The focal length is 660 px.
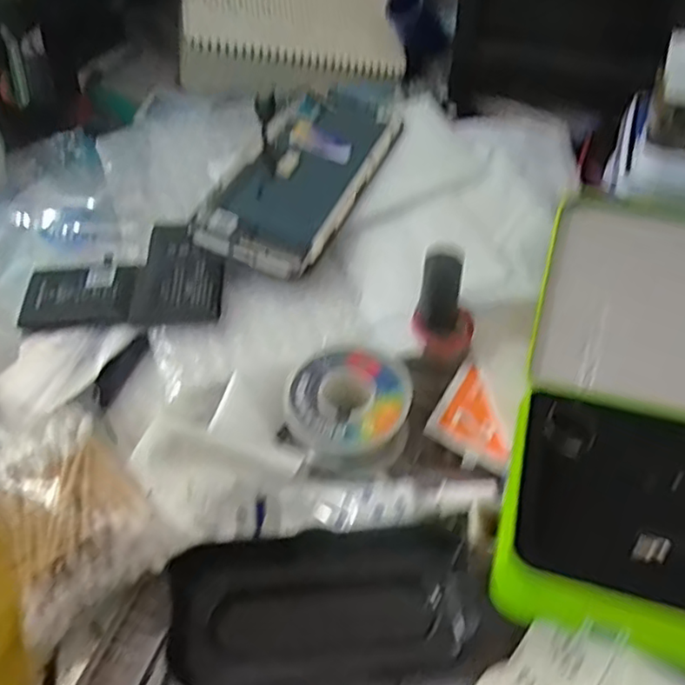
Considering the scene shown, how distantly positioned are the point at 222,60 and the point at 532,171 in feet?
0.633

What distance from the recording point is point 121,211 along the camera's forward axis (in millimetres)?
350

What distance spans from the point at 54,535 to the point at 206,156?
20.8cm

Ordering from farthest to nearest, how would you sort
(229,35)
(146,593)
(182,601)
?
(229,35)
(146,593)
(182,601)

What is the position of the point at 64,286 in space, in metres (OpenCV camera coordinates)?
(-0.135, -0.027, 0.320)

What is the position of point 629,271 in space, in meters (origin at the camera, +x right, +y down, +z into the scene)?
(0.136, -0.033, 0.311)

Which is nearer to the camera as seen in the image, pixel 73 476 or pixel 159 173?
pixel 73 476

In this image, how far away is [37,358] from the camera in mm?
304

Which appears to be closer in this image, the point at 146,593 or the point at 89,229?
the point at 146,593

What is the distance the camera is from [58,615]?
243 mm

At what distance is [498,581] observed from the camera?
0.732 ft

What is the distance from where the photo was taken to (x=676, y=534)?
236mm

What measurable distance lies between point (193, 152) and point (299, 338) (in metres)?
0.134

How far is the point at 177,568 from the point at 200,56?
0.295 metres

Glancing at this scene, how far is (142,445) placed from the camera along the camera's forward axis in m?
0.274

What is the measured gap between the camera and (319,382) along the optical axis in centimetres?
28.7

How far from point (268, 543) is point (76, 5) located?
0.330 metres

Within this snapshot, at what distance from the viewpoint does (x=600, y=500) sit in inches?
9.56

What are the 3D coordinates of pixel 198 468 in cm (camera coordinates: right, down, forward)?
(-5.9, 5.2, 27.2)

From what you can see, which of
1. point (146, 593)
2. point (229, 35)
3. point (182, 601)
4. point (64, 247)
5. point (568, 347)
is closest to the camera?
point (182, 601)

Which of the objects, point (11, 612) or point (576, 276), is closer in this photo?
point (11, 612)

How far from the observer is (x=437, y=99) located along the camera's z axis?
0.404 meters

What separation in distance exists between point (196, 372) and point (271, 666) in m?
0.125
